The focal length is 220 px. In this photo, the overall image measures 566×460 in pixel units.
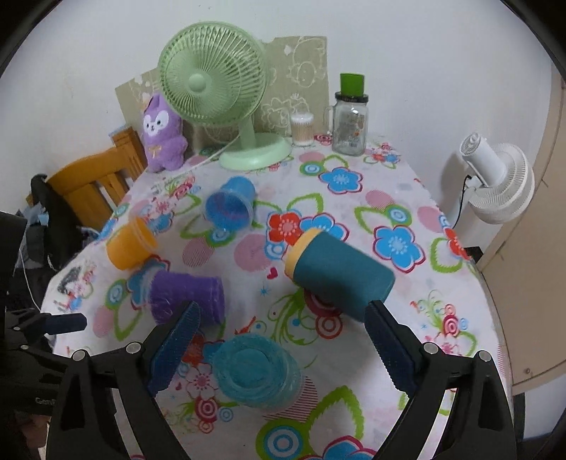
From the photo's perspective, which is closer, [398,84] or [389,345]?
[389,345]

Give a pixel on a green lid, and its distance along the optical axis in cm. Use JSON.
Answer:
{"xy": [352, 85], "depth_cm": 33.6}

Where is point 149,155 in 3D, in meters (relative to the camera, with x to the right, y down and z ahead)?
(-0.354, -0.233, 0.472)

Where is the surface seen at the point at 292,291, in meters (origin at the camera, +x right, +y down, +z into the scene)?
(0.013, 0.058, 0.254)

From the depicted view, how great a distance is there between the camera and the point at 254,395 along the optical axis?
11.9 cm

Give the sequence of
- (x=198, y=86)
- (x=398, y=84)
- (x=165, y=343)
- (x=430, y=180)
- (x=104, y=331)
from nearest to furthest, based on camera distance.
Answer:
(x=165, y=343) → (x=104, y=331) → (x=198, y=86) → (x=398, y=84) → (x=430, y=180)

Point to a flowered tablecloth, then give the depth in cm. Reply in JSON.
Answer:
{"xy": [353, 212], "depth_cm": 32.9}

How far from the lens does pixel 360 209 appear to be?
1.087ft

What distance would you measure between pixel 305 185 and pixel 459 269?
29.8 centimetres

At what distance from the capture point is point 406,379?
0.06 meters

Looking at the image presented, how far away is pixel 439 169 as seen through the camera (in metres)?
0.60

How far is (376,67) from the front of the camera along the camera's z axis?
0.39 m

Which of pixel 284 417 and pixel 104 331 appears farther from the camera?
pixel 104 331

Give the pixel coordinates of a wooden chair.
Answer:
(95,184)

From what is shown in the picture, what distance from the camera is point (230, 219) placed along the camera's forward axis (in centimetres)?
34.2

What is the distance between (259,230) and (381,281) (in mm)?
193

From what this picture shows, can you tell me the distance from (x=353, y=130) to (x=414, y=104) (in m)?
0.29

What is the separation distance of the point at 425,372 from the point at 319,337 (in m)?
0.17

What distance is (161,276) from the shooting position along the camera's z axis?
20.2 cm

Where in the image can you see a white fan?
(495, 180)

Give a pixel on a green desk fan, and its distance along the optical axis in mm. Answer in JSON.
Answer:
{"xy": [226, 103], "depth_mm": 301}

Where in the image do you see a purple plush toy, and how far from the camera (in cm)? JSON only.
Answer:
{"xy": [163, 136], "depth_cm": 44.1}

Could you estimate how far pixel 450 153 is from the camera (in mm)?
546
